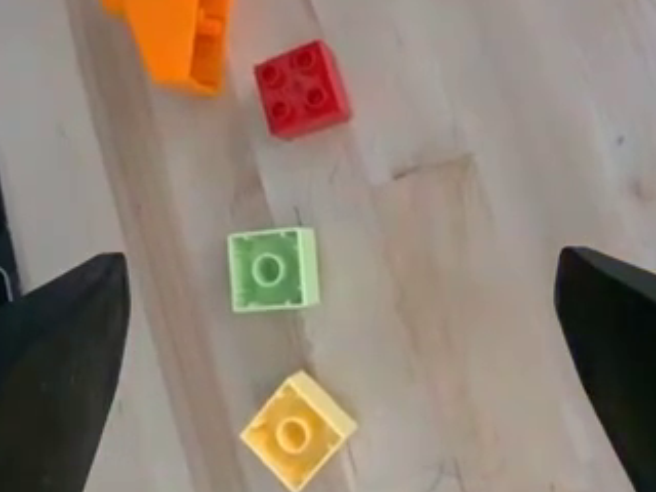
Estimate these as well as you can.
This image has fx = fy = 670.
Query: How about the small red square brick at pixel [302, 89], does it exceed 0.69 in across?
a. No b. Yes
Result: b.
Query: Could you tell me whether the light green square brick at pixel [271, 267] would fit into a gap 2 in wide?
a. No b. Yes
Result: b.
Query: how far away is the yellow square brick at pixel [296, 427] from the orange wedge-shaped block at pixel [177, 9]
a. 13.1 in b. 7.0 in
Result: b.
